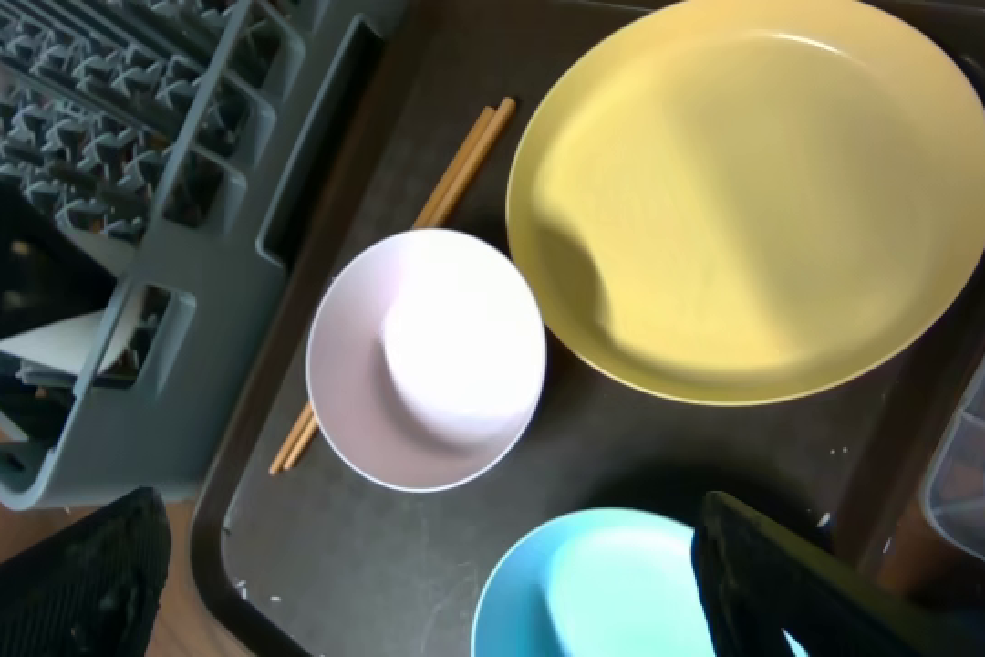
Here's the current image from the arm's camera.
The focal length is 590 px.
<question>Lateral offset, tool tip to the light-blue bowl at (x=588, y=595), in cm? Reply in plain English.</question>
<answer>Estimate: 7.3 centimeters to the right.</answer>
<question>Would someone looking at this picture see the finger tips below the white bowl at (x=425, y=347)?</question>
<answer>Yes.</answer>
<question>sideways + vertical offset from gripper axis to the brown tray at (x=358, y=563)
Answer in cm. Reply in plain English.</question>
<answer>Shift 3.6 centimeters to the left and 17.5 centimeters down.</answer>
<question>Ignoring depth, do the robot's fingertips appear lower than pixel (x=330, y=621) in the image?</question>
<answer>No.</answer>
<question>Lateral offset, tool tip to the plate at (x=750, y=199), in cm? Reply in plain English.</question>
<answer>Estimate: 14.5 centimeters to the right.</answer>
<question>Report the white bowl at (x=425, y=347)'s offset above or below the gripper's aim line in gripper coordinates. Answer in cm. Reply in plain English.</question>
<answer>Move 7.1 centimeters down.</answer>
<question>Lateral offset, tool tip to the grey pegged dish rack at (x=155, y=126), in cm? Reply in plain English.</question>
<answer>Estimate: 19.2 centimeters to the left.</answer>
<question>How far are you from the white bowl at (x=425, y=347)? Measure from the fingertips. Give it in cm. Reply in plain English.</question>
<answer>22.4 centimeters.</answer>
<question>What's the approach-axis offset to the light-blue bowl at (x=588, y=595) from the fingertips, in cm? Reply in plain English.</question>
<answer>Around 11.8 centimeters to go.</answer>
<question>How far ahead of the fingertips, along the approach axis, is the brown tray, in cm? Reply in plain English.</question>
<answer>Looks like 16.3 centimeters.</answer>
